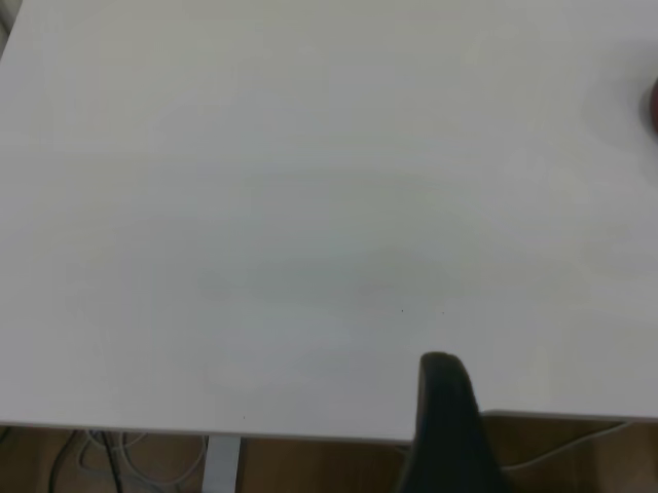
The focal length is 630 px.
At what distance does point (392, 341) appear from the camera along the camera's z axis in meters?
0.477

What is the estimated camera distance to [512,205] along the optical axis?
0.527 metres

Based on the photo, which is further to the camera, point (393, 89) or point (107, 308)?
point (393, 89)

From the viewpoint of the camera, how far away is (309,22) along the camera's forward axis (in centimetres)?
61.9

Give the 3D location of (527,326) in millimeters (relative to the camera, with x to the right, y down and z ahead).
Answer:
(146, 55, 481)

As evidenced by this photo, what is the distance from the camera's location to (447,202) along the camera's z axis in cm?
53.0

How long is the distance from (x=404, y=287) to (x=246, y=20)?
31.8 centimetres

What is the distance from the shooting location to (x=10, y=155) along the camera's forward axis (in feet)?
1.819

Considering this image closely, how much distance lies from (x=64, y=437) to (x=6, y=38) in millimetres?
969

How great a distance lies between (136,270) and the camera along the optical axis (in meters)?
0.506

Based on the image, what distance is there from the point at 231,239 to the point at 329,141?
0.126 m

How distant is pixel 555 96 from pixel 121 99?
395 mm

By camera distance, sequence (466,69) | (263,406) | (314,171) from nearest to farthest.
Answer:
(263,406) < (314,171) < (466,69)

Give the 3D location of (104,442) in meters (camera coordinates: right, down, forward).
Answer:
(-0.489, 0.398, 1.341)

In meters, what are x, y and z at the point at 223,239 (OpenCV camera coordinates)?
(-0.092, -0.012, 0.517)

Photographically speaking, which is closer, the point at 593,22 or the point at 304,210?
the point at 304,210

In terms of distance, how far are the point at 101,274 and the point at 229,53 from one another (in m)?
0.245

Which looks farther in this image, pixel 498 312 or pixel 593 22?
pixel 593 22

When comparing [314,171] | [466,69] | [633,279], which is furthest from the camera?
[466,69]

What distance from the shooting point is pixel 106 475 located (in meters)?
1.312

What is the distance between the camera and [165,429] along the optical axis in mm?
455

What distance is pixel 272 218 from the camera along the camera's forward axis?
1.722 ft

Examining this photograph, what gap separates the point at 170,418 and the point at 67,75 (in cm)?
34.3
